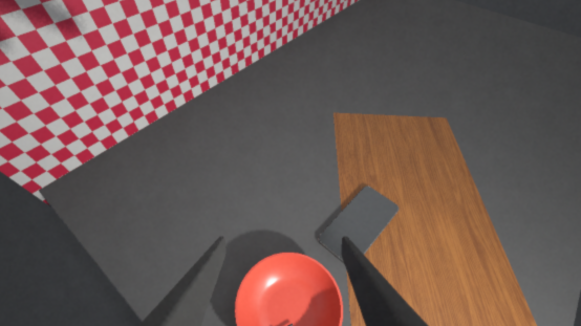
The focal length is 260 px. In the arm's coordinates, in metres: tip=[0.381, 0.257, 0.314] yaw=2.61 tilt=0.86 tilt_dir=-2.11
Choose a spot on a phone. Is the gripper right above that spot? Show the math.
Phone: pixel (359, 221)
Spot straight below the gripper: (281, 321)
Offset right in the image ≈ 0.139 m
Offset up in the image ≈ 0.162 m
Image right, in the arm's axes = (cos(yaw), sin(yaw)) = (cos(2.61), sin(2.61)) = (-0.862, 0.507)
Image up, in the arm's axes = (-sin(yaw), cos(yaw)) = (-0.507, -0.862)
Move = offset right * image right + offset up * image up = 0.139 * (-0.862, 0.507) + 0.162 * (-0.507, -0.862) = (-0.202, -0.069) m
Target = tip + move = (0.381, 0.257) + (-0.202, -0.069) = (0.179, 0.188) m
Length of the move = sqrt((-0.202)^2 + (-0.069)^2) = 0.213 m
Lined up (within 0.02 m)? 0.213 >= 0.02, so no
